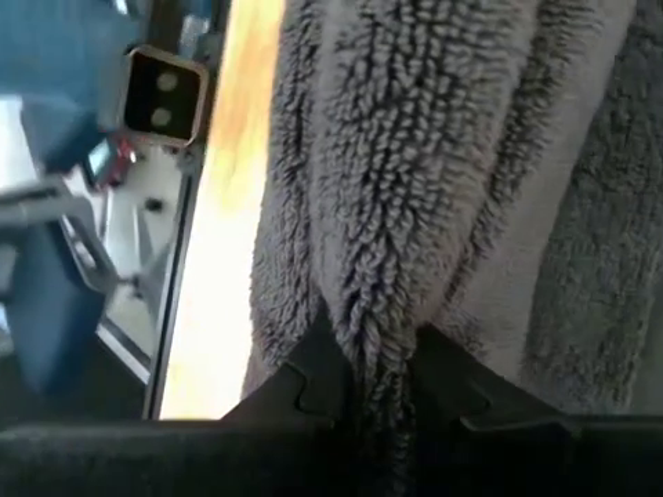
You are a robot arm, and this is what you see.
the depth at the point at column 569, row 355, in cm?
13.0 centimetres
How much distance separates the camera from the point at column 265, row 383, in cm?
6.6 centimetres
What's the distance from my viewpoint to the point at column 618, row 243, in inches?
4.9 inches
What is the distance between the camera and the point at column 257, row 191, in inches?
9.4 inches
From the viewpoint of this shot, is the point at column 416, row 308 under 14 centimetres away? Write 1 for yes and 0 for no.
1
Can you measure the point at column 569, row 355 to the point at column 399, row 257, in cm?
8.4 centimetres
